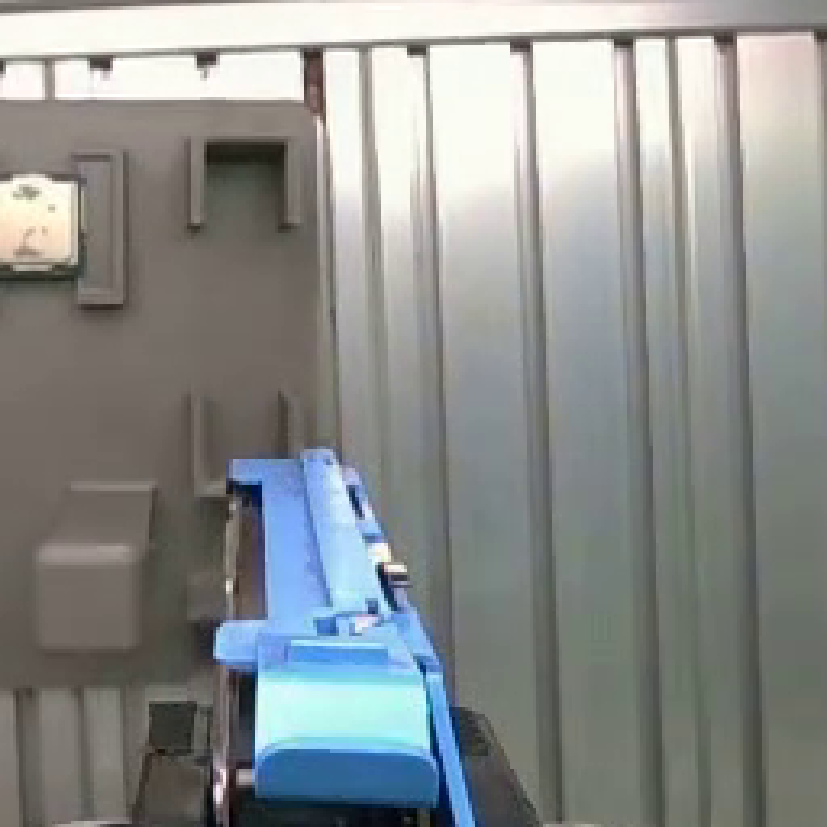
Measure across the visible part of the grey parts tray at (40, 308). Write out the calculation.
True size ≈ 21.7 cm
Edge pixels: (35, 106), (46, 687)
Apparent size = √((46 - 35)² + (687 - 106)²) = 581 px
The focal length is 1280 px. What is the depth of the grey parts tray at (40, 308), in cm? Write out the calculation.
Depth = focal length · true size / apparent size = 1280 · 21.7 / 581 = 47.8 cm
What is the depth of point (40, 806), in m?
0.483
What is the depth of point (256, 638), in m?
0.143
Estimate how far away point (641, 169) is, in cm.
49.3
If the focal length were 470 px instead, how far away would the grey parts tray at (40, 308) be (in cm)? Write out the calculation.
Depth = focal length · true size / apparent size = 470 · 21.7 / 581 = 17.6 cm
